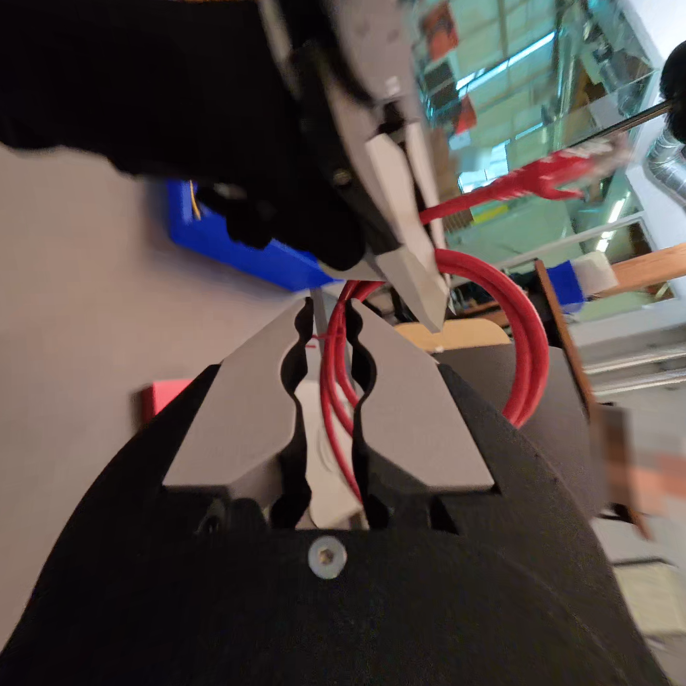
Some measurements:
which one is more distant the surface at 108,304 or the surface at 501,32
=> the surface at 501,32
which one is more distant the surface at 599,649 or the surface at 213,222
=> the surface at 213,222
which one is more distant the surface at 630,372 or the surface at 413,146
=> the surface at 630,372
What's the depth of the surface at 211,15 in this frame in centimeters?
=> about 10.2 centimeters
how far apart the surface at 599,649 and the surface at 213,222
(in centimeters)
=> about 41.4 centimeters
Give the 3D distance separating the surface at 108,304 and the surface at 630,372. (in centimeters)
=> about 477.3 centimeters
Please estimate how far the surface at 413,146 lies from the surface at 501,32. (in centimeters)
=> about 649.3 centimeters
